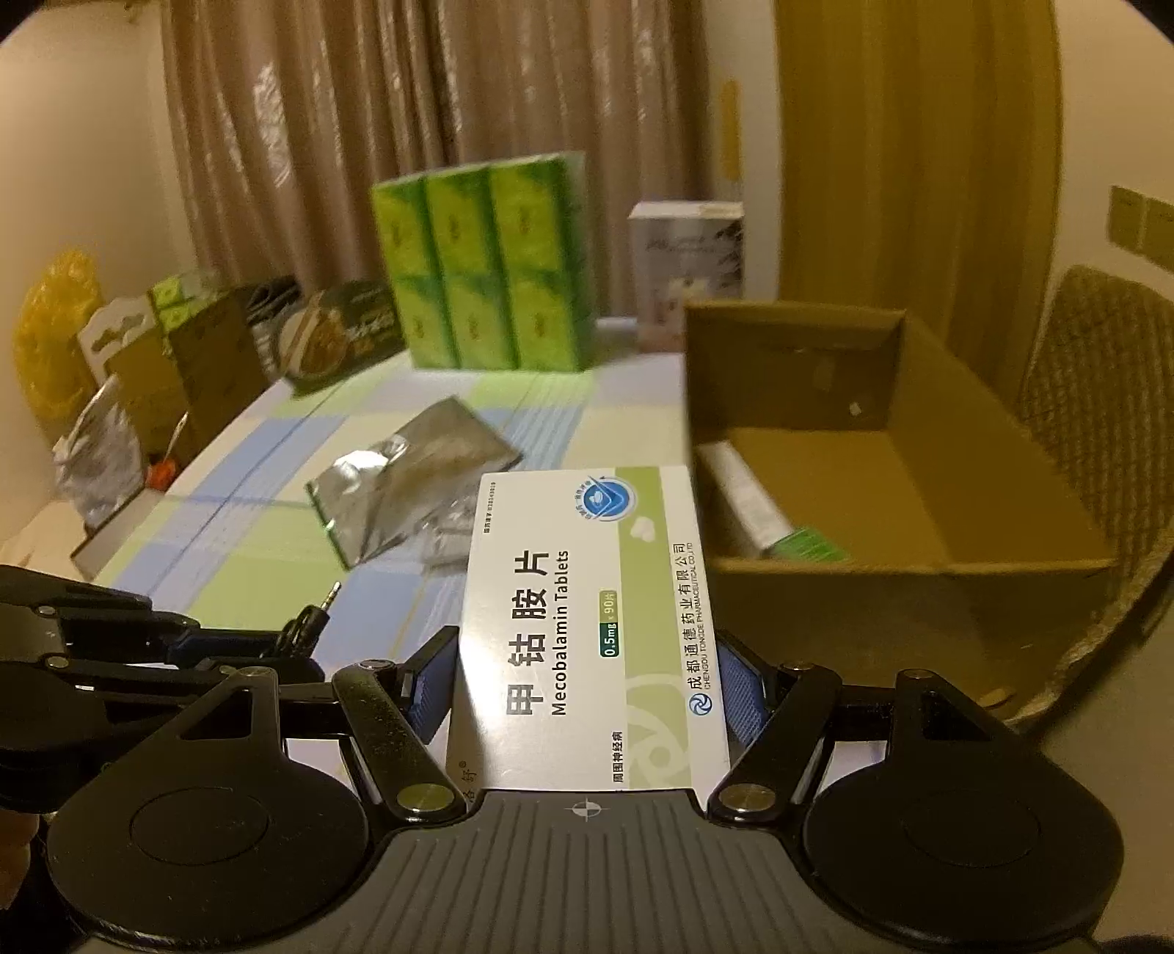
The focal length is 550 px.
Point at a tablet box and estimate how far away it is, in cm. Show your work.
Pixel: (588, 624)
Opposite edges: (460, 629), (714, 635)
Apparent size = sqrt((714 - 460)**2 + (635 - 629)**2) = 254 px
Actual size ~ 6.2 cm
Depth = focal length * actual size / apparent size = 550 * 6.2 / 254 = 13.4 cm
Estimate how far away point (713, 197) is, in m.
1.351
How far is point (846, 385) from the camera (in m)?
0.467
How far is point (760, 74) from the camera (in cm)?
61.9
